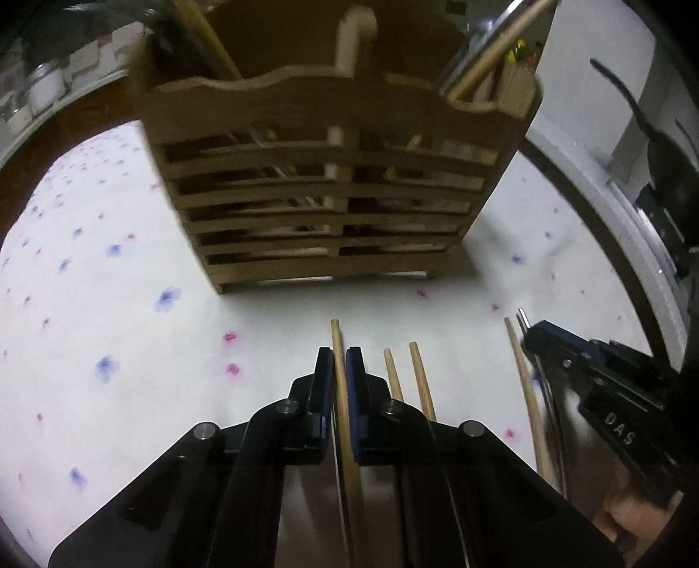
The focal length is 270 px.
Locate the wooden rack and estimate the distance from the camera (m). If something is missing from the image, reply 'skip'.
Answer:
(323, 192), 0.100 m
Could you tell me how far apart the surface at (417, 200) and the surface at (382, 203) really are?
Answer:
0.017 m
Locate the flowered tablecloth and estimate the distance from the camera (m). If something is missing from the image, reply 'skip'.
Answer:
(109, 245), 0.153 m
